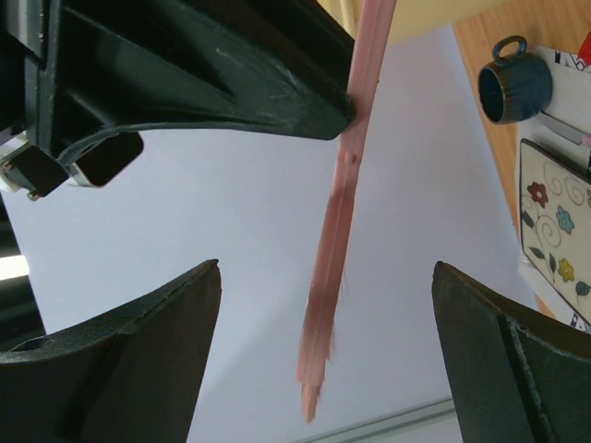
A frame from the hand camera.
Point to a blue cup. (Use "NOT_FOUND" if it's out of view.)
(512, 88)
